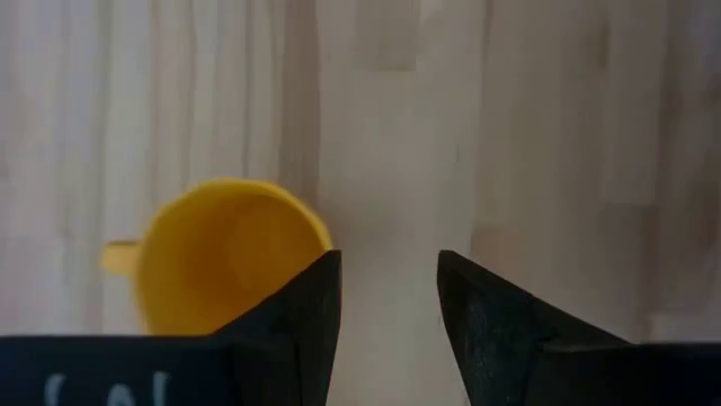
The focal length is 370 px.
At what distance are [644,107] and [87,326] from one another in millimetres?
421

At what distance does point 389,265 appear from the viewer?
0.836 ft

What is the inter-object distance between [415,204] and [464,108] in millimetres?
76

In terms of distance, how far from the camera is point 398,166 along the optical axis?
0.254 metres

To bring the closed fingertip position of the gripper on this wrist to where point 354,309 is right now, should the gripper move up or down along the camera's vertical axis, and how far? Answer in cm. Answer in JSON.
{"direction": "down", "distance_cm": 5.2}

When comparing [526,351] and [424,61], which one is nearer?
[526,351]

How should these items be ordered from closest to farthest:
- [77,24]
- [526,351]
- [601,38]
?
1. [526,351]
2. [77,24]
3. [601,38]

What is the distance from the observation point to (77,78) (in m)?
0.240

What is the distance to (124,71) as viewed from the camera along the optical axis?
0.242 metres

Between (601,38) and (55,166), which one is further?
(601,38)

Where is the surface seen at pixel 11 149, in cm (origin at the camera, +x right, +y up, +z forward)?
(-23.2, 3.8, 23.8)

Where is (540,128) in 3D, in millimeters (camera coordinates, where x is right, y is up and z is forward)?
(126, 57, 259)

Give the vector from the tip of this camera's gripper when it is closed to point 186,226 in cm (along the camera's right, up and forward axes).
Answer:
(-10.0, 1.0, 7.5)

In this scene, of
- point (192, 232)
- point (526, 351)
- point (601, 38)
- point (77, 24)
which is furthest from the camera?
point (601, 38)

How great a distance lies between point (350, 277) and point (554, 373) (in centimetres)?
20.4

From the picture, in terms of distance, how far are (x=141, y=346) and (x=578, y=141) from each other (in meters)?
0.293

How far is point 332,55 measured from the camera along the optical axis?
0.820 ft

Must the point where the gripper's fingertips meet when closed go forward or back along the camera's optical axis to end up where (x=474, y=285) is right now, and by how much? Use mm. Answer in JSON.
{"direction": "back", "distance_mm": 29}

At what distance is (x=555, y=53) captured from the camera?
10.19 inches

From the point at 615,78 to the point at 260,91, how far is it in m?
0.254

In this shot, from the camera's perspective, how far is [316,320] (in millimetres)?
70

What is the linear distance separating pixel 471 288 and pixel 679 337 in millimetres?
293

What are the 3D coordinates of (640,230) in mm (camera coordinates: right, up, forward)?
(203, -17, 265)

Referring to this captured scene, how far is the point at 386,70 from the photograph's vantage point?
252 millimetres

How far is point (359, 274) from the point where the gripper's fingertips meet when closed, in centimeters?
14.7

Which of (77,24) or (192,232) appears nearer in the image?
(192,232)

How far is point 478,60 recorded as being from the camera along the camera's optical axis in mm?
256
